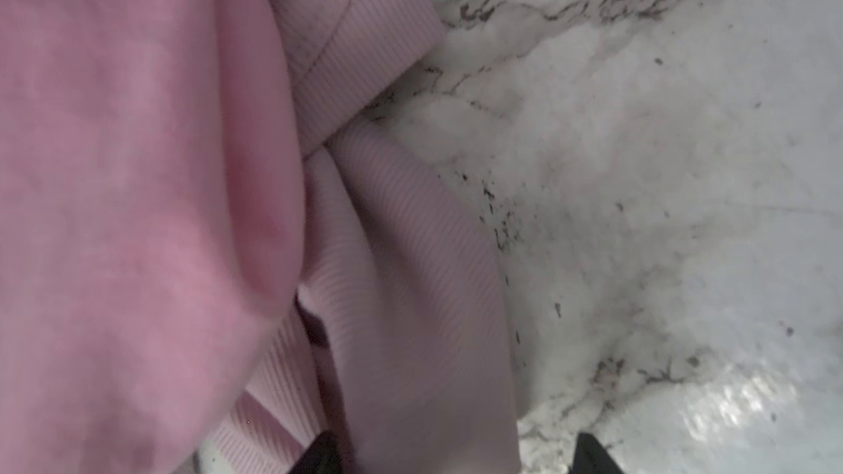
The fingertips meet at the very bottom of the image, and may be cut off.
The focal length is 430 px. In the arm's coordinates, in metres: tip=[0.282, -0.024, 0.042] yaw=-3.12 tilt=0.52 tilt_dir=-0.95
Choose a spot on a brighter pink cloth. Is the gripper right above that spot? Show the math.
Brighter pink cloth: at (92, 203)
Spot straight below the gripper: (487, 398)
Offset right in the picture ≈ -0.050 m
Offset up in the picture ≈ 0.053 m
Picture right, in the arm's axes = (cos(yaw), sin(yaw)) = (cos(-3.12), sin(-3.12)) = (-1.000, -0.022)
Picture up, in the arm's axes = (-sin(yaw), cos(yaw)) = (0.022, -1.000)
Move = offset right * picture right + offset up * picture up = -0.050 * (-1.000, -0.022) + 0.053 * (0.022, -1.000) = (0.051, -0.052) m
Goal = tip + move = (0.282, -0.024) + (0.051, -0.052) = (0.333, -0.076) m
Length of the move = sqrt(0.051^2 + (-0.052)^2) = 0.073 m
Lined up (within 0.02 m)? 0.073 >= 0.02, so no
